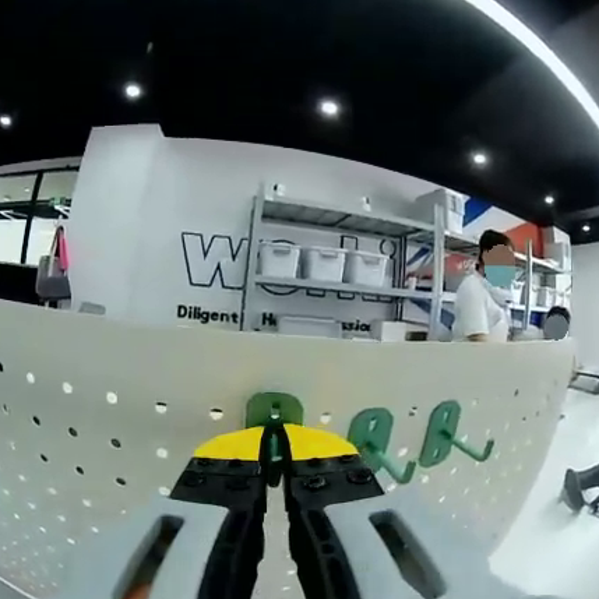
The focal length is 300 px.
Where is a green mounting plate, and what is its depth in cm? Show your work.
Position in the image: (268, 407)
Opposite edges: (246, 411), (302, 406)
Apparent size = √((302 - 246)² + (411 - 406)²) = 56 px
Actual size ≈ 2.4 cm
Distance = focal length · actual size / apparent size = 300 · 2.4 / 56 = 12.9 cm
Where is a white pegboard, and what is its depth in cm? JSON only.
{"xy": [42, 420], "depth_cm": 11.2}
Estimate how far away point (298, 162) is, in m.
2.62
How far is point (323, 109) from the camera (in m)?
2.10
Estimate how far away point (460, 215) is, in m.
2.29
